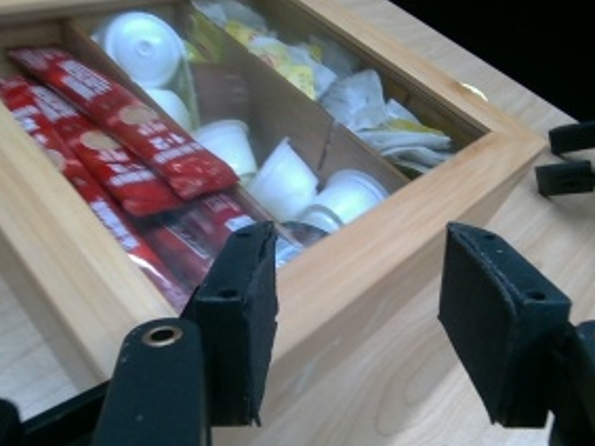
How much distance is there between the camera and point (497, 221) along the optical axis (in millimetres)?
323

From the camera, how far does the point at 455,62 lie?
48.0cm

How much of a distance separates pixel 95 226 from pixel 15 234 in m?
0.021

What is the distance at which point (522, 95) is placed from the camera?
0.464 metres

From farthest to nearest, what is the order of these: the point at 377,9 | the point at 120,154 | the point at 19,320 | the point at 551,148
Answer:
the point at 377,9 > the point at 551,148 > the point at 19,320 > the point at 120,154

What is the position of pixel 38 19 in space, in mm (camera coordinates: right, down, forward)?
(-128, -100, 232)

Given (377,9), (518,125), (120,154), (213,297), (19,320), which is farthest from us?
(377,9)

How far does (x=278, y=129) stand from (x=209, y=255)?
0.108m

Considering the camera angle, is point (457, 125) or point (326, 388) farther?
point (457, 125)

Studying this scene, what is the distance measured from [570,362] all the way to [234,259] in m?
0.059

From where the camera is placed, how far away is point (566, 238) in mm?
328

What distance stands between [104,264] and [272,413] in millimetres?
95

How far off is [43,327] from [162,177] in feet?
0.268

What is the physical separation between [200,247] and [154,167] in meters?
0.035

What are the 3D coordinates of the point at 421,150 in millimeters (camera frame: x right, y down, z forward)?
(61, -35, 222)

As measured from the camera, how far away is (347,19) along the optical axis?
0.290m

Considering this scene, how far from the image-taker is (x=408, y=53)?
0.271 meters

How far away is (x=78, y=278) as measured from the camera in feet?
0.422

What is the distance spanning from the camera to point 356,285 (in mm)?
149

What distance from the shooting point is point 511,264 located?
8.2 cm

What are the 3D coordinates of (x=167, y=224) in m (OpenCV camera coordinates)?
(-0.050, 0.000, 0.178)

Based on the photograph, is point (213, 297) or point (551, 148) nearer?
point (213, 297)

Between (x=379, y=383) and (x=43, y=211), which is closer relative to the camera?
(x=43, y=211)
